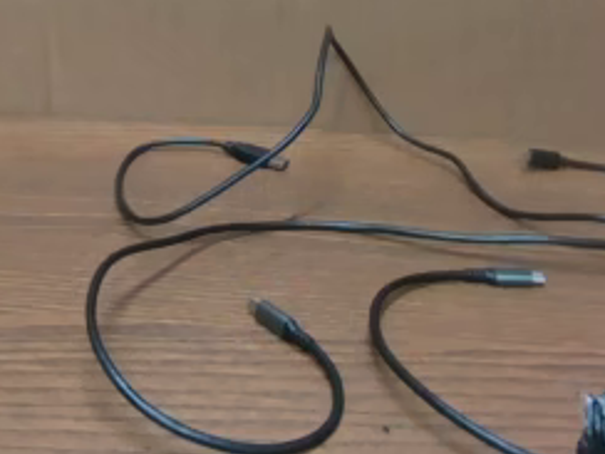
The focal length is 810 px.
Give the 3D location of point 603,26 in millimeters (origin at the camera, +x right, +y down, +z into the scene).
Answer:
(211, -144, 595)

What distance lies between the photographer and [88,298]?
396 millimetres

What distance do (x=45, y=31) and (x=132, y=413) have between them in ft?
1.147

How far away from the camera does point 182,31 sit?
1.934 feet

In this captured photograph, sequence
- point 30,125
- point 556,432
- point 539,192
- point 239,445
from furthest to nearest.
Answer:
point 30,125 > point 539,192 > point 556,432 > point 239,445

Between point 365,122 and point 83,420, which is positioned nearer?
point 83,420

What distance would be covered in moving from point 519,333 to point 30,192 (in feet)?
1.002

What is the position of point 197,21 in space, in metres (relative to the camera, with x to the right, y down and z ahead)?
(-0.079, -0.153, 0.586)

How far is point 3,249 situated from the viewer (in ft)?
1.486

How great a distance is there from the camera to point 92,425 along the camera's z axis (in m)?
0.343

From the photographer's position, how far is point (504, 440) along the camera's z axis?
1.192 feet

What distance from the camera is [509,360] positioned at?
0.410m

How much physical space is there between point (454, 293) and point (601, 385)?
0.085m

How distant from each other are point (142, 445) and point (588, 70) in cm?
43.7

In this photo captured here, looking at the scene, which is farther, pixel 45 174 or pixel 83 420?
pixel 45 174

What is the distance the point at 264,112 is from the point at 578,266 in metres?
0.254

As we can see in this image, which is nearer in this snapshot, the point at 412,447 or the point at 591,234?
the point at 412,447

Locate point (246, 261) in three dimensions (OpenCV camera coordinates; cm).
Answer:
(-3.3, 1.9, 46.2)

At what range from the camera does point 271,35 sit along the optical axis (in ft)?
1.944

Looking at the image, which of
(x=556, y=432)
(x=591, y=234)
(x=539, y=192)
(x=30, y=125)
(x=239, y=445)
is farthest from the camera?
(x=30, y=125)

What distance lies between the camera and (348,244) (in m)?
0.487

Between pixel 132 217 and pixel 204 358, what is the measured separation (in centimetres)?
13.6

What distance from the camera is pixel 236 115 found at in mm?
622
